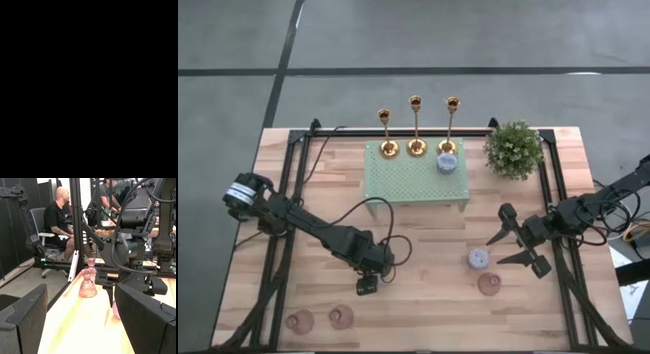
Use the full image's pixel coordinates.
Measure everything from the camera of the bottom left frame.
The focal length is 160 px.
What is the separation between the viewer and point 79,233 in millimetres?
700

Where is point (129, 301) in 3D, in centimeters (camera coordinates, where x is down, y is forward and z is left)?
(1.9, 8.9, -2.2)

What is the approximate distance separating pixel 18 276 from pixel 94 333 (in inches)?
105.34

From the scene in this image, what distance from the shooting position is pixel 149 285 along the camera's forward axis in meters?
0.421

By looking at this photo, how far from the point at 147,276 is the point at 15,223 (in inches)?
117.95

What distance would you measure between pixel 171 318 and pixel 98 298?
492 millimetres

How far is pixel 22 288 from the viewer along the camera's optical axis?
2362mm

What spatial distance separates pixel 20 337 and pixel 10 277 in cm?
296.1

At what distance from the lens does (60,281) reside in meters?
2.524

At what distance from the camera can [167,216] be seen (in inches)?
22.64

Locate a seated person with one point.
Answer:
(61, 222)

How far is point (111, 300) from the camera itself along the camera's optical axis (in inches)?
18.46

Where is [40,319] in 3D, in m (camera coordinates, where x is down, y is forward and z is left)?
(0.029, 0.084, 0.026)

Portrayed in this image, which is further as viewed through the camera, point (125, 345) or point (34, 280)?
point (34, 280)

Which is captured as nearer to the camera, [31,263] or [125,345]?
[125,345]

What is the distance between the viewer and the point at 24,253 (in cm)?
320.4

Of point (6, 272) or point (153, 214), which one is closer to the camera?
point (153, 214)

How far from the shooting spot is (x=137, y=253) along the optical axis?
1.293 feet
